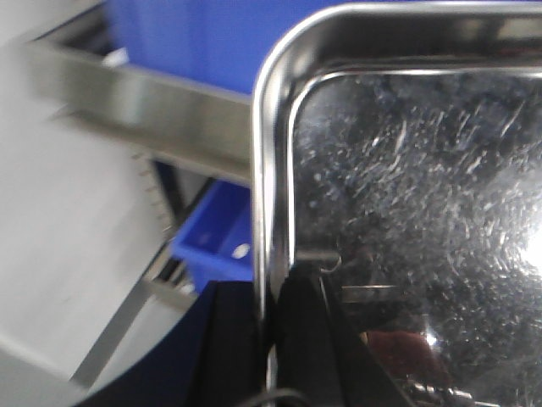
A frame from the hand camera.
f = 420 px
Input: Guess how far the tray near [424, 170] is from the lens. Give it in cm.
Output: Approximately 14.0 centimeters
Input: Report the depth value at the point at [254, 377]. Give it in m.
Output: Approximately 0.075 meters
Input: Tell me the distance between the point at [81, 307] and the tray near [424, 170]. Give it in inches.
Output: Approximately 37.4 inches
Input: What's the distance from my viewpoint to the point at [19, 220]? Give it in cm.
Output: Approximately 67.8 centimeters
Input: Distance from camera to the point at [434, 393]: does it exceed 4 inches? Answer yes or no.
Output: Yes
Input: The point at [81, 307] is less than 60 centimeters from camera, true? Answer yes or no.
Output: No
